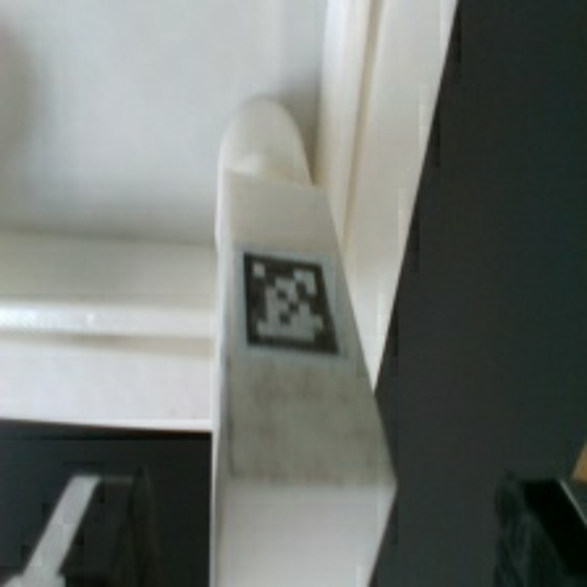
[request] How far from the spot at [459, 127] is the spot at [347, 376] (cm)? Tell me briefly.
[reply] 10cm
[request] How far from the spot at [491, 349] is the spot at [226, 386] (cm)? Tell me briefly.
[reply] 16cm
[request] How far from the spot at [480, 512] is the spot at [265, 370] (cm)? Tell me briefly.
[reply] 20cm
[request] If I'm looking through this camera, how far away is the spot at [347, 376] (cm)? Tell me briefly.
[reply] Around 8cm.
[request] distance from camera to the spot at [265, 370] (cm)? Tell me briefly.
[reply] Estimated at 8cm.
[request] Distance of the spot at [562, 431] from the lens (cm)? Tell me briefly.
[reply] Around 22cm.
